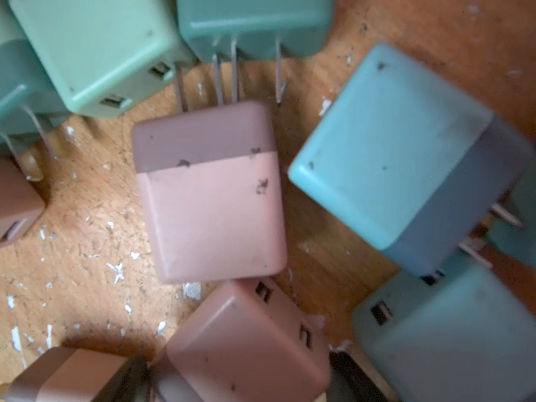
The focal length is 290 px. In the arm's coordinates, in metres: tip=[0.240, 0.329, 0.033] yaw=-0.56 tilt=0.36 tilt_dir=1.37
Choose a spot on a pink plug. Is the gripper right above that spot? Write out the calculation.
Pink plug: at (245, 368)
Where the gripper would land: (239, 369)
Error right in the picture ≈ 0.003 m
Error up in the picture ≈ 0.008 m
Picture right, in the arm's axes = (cos(yaw), sin(yaw)) = (cos(-0.56), sin(-0.56)) = (0.847, -0.531)
Picture up, in the arm's axes = (-sin(yaw), cos(yaw)) = (0.531, 0.847)
Move = error right × picture right + error up × picture up = 0.003 × (0.847, -0.531) + 0.008 × (0.531, 0.847) = (0.007, 0.005) m
Target = tip + move = (0.240, 0.329) + (0.007, 0.005) = (0.247, 0.334) m
Length of the move = √(0.007² + 0.005²) = 0.009 m
Lined up (within 0.02 m)? 0.009 < 0.02, so yes
